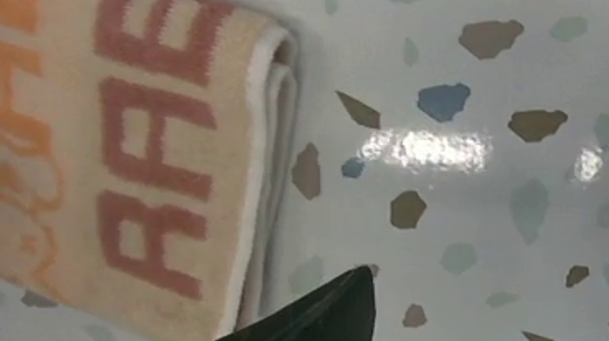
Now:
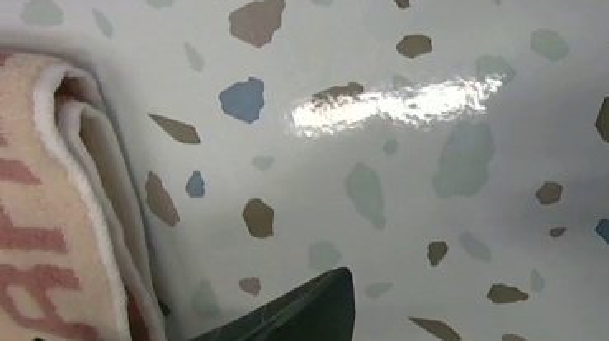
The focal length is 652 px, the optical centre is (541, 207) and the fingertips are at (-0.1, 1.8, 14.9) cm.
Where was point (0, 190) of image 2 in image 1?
[170, 126]
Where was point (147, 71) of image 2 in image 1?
[355, 53]
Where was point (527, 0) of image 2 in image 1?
out of view
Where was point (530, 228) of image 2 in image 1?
out of view
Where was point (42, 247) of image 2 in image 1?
[181, 189]
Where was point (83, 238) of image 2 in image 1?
[233, 190]
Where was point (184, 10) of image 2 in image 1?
[420, 11]
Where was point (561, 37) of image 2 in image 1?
out of view
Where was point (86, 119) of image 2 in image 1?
[285, 82]
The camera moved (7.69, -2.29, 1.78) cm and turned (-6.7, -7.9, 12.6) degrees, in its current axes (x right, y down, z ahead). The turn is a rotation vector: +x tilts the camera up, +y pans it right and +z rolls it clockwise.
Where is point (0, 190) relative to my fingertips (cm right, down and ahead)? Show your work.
Same point in image 1: (170, 126)
Lens distortion: small
Without the rotation = (170, 126) rotated by (6.7, 7.9, -12.6) degrees = (260, 126)
Shift in x = 260 - 0 = 260 px
Pixels from centre = 260 - 541 = -281 px
Depth = (focal length * move right - pixels from centre * move ahead) / shift = (652 * 7.69 - (-281) * 1.78) / 260 = (5013.88 - (-500.18)) / 260 = 5514.06 / 260 = 21.2 cm
Right of the camera ≈ -17.9 cm
Down from the camera ≈ -0.6 cm
Offset = (right, down, depth) - fingertips = (-17.9, -0.6, 21.2) - (-0.1, 1.8, 14.9) = (-17.8, -2.4, 6.3) cm
Is that point where the fingertips would close? no
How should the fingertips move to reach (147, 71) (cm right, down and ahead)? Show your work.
Same point in image 1: (355, 53)
Lens distortion: small
Without the rotation = (355, 53) rotated by (6.7, 7.9, -12.6) degrees = (407, 12)
Shift in x = 407 - 147 = 260 px
Pixels from centre = 407 - 541 = -134 px
Depth = (focal length * move right - pixels from centre * move ahead) / shift = (652 * 7.69 - (-134) * 1.78) / 260 = (5013.88 - (-238.52)) / 260 = 5252.4 / 260 = 20.2 cm
Right of the camera ≈ -12.4 cm
Down from the camera ≈ -4.3 cm
Offset = (right, down, depth) - fingertips = (-12.4, -4.3, 20.2) - (-0.1, 1.8, 14.9) = (-12.3, -6.1, 5.3) cm
Is that point where the fingertips would close? no
